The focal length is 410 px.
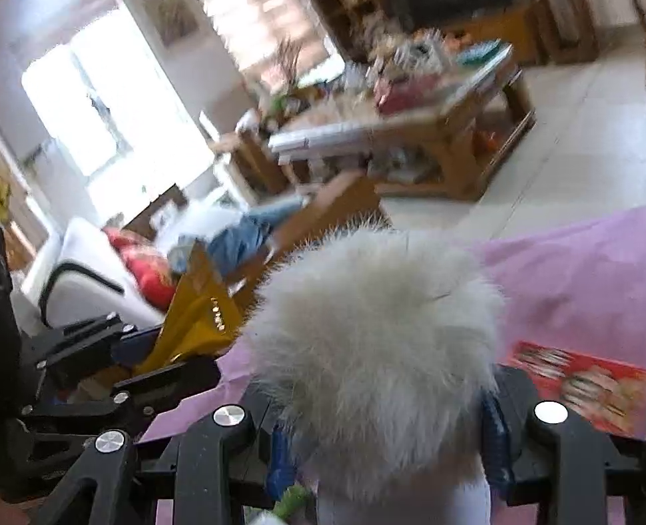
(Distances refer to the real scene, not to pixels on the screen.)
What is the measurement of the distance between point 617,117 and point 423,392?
2173 millimetres

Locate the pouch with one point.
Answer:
(199, 312)

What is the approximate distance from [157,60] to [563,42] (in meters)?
3.25

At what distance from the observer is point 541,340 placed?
0.789ft

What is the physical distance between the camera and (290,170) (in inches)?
104.54

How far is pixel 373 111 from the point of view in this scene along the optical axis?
1892 millimetres

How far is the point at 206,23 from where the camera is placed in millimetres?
3137

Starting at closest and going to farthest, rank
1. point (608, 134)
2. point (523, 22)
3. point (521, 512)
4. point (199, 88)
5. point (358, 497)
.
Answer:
point (358, 497) < point (521, 512) < point (608, 134) < point (523, 22) < point (199, 88)

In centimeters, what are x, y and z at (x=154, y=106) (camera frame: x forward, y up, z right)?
(300.4, 123.6, -143.1)

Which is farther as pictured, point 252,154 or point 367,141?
point 252,154

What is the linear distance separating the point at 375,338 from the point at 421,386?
0.02 meters

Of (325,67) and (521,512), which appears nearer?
(521,512)

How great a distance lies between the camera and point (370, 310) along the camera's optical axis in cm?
9.7

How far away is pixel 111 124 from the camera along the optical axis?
110.16 inches

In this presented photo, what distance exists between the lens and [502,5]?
250.5cm

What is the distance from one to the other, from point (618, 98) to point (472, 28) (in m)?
1.46

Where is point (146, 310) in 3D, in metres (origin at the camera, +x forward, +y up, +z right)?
(0.913, -0.117, -0.423)

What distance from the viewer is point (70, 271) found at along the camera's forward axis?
2.612ft
